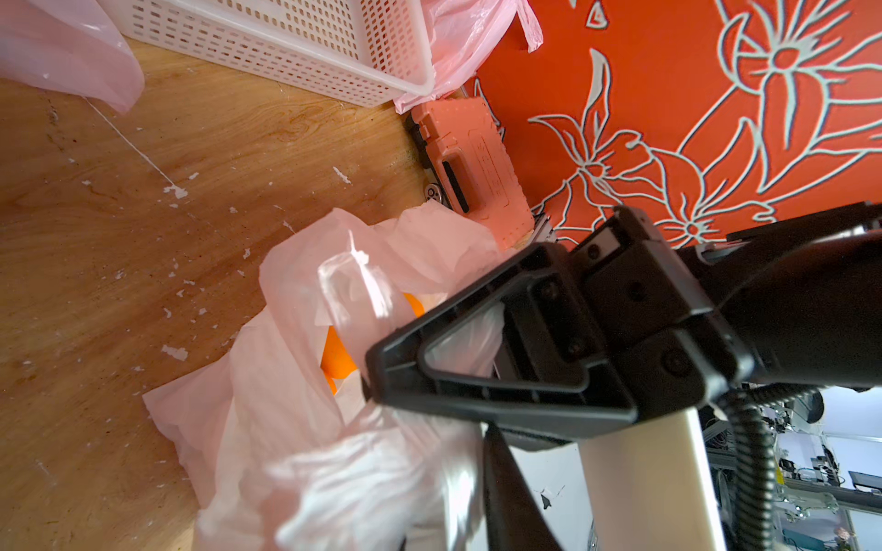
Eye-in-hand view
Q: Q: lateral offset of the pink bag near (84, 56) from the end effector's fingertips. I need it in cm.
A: left by 25.9
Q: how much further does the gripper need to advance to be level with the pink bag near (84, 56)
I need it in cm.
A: 19.8
